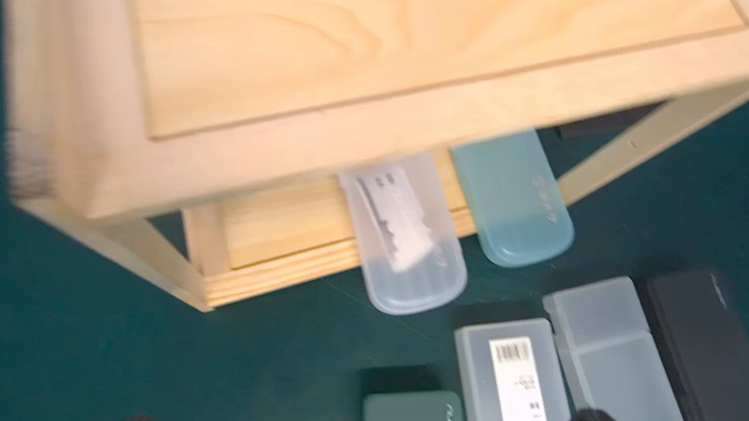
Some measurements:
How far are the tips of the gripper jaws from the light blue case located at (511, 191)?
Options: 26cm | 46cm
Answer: 26cm
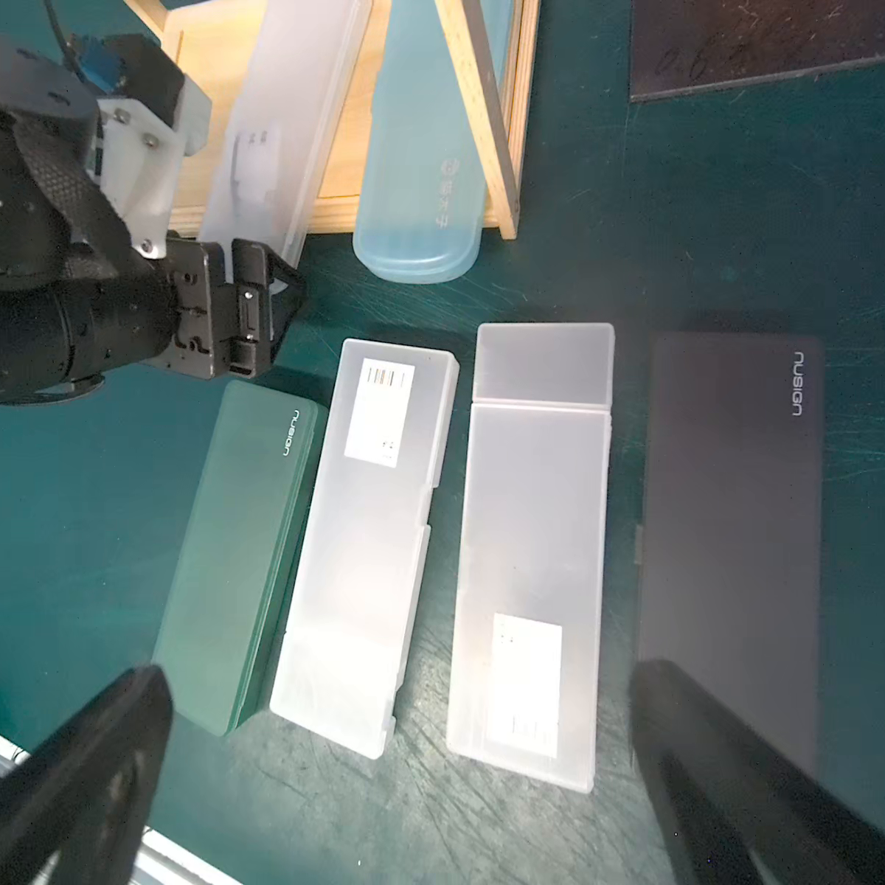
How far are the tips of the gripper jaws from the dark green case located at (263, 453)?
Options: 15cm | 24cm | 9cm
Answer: 24cm
